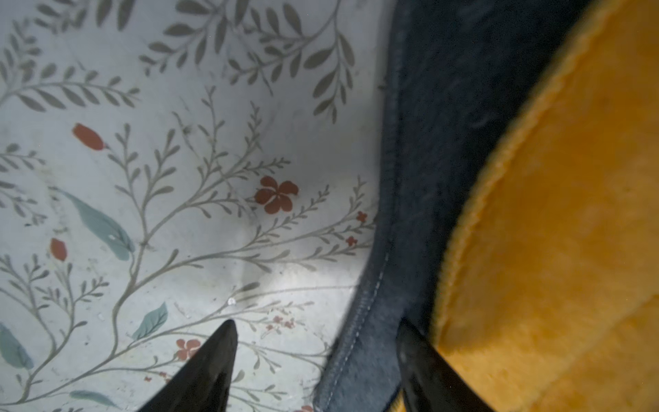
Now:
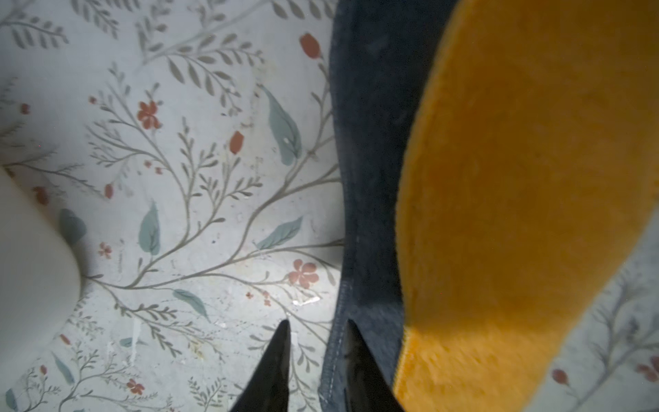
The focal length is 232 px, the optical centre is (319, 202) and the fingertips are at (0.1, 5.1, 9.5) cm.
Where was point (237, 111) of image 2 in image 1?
[42, 218]
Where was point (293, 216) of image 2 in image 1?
[155, 304]
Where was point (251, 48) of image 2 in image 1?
[21, 151]
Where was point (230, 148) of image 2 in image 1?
[55, 256]
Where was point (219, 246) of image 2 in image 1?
[94, 346]
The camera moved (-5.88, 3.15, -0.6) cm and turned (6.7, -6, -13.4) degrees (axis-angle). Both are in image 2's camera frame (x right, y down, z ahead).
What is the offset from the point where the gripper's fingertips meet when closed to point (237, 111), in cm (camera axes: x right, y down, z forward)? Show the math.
In image 1: (42, 218)
Lens distortion: small
Without the rotation = (42, 218) rotated by (-6.7, 6, 13.4) degrees = (95, 187)
Shift in x = 95 − 237 = -142 px
Pixels from centre = 95 − 319 = -224 px
Depth = (focal length × move right − pixels from centre × move ahead) ÷ shift = (232 × (-5.88) − (-224) × (-0.6)) ÷ (-142) = (-1364.16 − 134.4) ÷ (-142) = -1498.56 ÷ (-142) = 10.6 cm
Right of the camera ≈ -3.7 cm
Down from the camera ≈ -3.8 cm
From the fingertips = (right, down, depth) − fingertips = (-3.7, -3.8, 10.6) − (0.1, 5.1, 9.5) = (-3.8, -8.9, 1.1) cm
Is that point where the fingertips would close? no
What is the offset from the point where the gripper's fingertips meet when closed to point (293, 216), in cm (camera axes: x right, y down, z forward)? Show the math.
In image 1: (155, 304)
Lens distortion: small
Without the rotation = (155, 304) rotated by (-6.7, 6, 13.4) degrees = (161, 291)
Shift in x = 161 − 293 = -132 px
Pixels from centre = 161 − 319 = -158 px
Depth = (focal length × move right − pixels from centre × move ahead) ÷ shift = (232 × (-5.88) − (-158) × (-0.6)) ÷ (-132) = (-1364.16 − 94.8) ÷ (-132) = -1458.96 ÷ (-132) = 11.1 cm
Right of the camera = (x − centre x) × depth ÷ focal length = (293 − 319) × 11.1 ÷ 232 = -1.2 cm
Down from the camera = (y − centre y) × depth ÷ focal length = (216 − 202) × 11.1 ÷ 232 = 0.7 cm
From the fingertips = (right, down, depth) − fingertips = (-1.2, 0.7, 11.1) − (0.1, 5.1, 9.5) = (-1.3, -4.4, 1.6) cm
Is that point where the fingertips would close? no
